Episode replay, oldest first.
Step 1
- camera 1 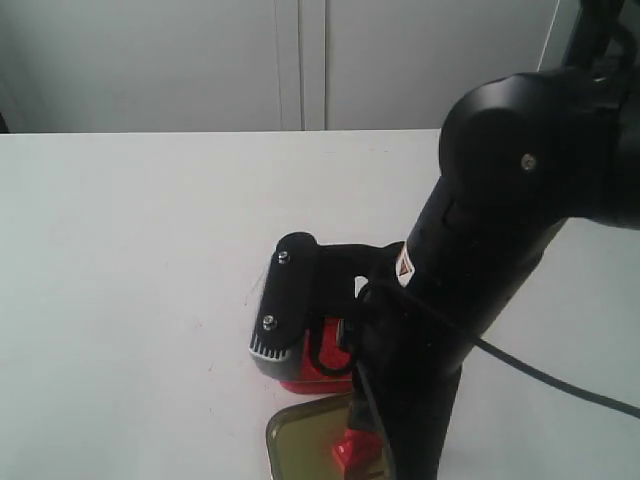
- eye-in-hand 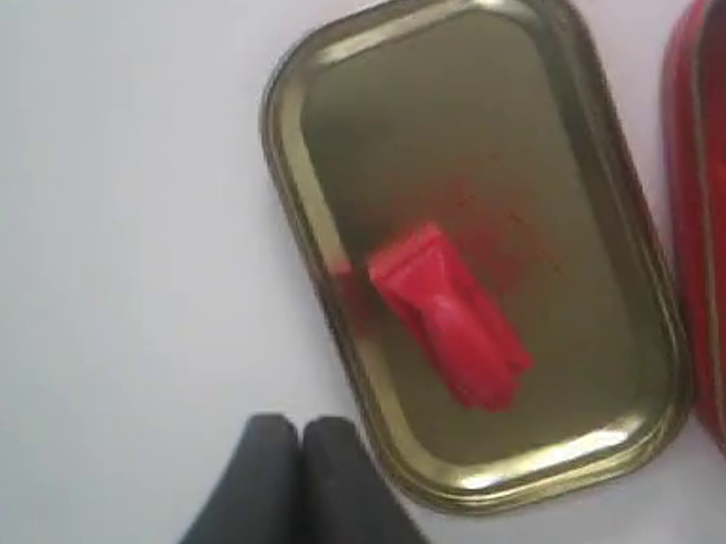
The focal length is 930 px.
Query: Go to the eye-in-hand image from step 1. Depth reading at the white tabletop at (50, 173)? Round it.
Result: About 26 centimeters
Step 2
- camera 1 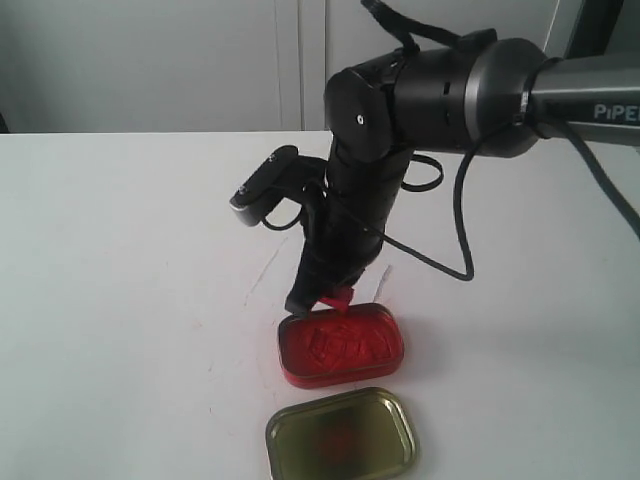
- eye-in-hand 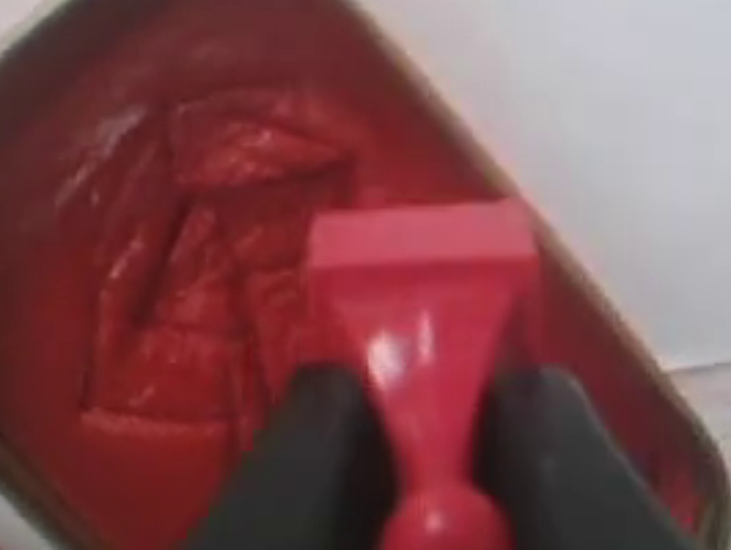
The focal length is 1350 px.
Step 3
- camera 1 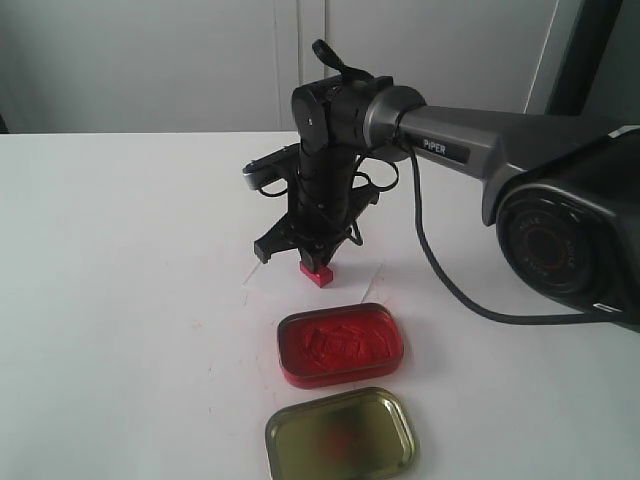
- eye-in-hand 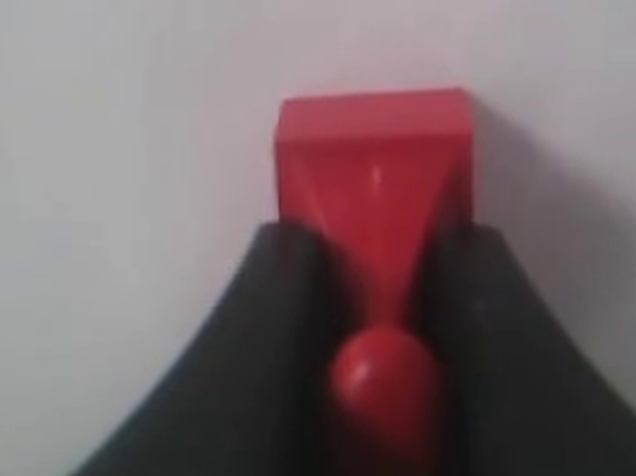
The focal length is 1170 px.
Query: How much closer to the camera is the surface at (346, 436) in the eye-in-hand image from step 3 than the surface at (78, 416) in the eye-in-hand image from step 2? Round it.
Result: 12 centimeters
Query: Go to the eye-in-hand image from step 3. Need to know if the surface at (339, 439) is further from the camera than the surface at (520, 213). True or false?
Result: False
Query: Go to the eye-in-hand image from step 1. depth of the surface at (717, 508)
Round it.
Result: About 27 centimeters
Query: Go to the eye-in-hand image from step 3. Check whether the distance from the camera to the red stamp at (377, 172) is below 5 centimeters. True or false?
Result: False
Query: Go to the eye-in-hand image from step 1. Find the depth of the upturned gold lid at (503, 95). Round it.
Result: About 26 centimeters
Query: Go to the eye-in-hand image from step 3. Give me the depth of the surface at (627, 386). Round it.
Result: About 13 centimeters
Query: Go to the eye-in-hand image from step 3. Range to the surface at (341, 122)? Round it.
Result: About 11 centimeters
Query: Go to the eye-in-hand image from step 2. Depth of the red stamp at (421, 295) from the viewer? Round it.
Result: About 11 centimeters
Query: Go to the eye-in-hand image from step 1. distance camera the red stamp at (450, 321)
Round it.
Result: About 25 centimeters
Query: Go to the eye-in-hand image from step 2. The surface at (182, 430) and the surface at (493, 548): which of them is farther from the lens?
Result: The surface at (182, 430)
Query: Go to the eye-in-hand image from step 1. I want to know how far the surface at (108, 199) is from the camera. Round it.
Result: About 26 centimeters
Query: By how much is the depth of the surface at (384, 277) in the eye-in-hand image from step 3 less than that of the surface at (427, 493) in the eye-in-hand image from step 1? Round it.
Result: 15 centimeters
